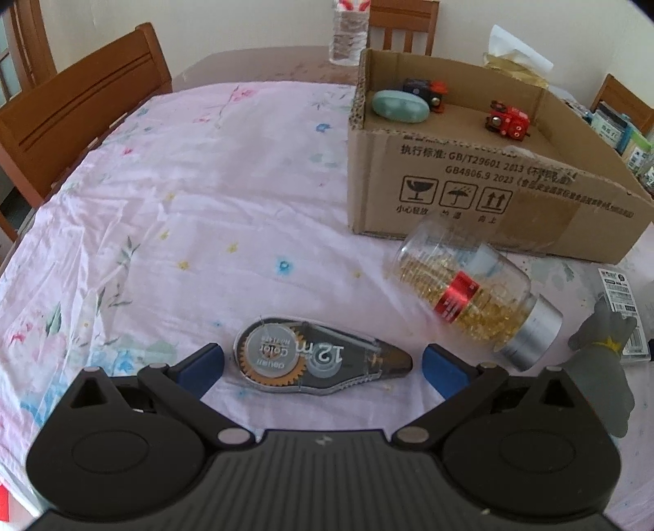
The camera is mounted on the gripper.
Operator: does the flat grey tape roller @ (319, 360) sit further than 0.2m away from the lens
Robot: no
Operator: What depth does the camera see point (267, 186) at? Roughly is fine.
Robot: approx. 0.22m
Operator: Pick the farther one: point (465, 332) or point (528, 396).
Robot: point (465, 332)
Operator: Need the closer of point (325, 181) and point (353, 127) to the camera.
Robot: point (353, 127)
Operator: From the camera, how far is point (119, 265)? Roughly is fine.
Robot: approx. 0.18m
